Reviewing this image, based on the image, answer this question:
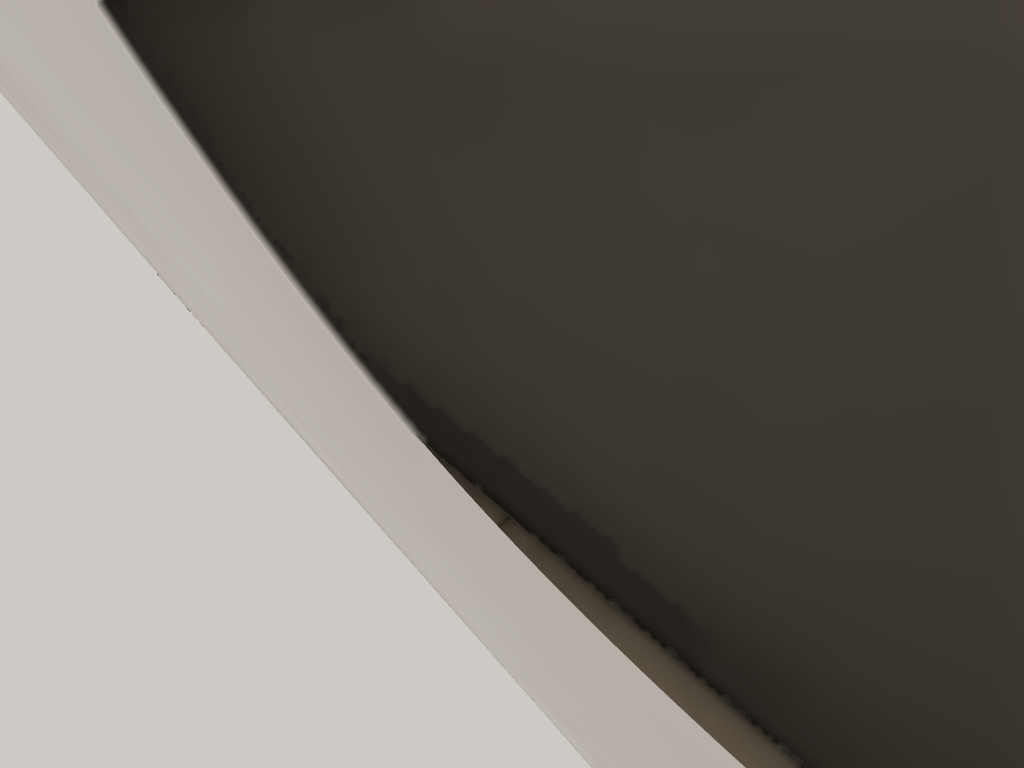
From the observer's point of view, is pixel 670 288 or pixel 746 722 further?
pixel 746 722

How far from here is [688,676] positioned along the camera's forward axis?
0.380 m

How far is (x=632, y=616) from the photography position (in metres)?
0.407

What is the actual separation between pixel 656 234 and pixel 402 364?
326mm

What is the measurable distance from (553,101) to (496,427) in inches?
9.59

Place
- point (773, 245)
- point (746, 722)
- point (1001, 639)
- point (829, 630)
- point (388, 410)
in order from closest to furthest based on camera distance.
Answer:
point (388, 410)
point (773, 245)
point (1001, 639)
point (829, 630)
point (746, 722)

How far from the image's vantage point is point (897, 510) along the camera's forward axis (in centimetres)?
13.6

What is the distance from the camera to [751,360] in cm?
14.0

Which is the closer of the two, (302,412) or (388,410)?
(388,410)

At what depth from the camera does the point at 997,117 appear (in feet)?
0.244

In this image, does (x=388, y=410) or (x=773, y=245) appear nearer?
(x=388, y=410)

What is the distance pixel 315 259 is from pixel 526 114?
327mm

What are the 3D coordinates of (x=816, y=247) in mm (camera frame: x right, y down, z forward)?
(66, -29, 106)

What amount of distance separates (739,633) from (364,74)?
1.059ft

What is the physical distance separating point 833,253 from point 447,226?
155mm

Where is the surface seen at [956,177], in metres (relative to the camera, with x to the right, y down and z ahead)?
(0.074, -0.034, 0.082)

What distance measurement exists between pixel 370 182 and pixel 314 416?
212mm

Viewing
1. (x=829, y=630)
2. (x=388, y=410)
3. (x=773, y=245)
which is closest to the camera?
(x=388, y=410)

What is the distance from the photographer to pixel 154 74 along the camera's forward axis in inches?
16.44

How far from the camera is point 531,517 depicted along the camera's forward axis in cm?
44.3

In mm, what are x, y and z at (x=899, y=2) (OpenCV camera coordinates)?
(58, -57, 74)

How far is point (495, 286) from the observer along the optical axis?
0.221 m

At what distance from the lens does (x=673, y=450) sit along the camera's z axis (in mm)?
200
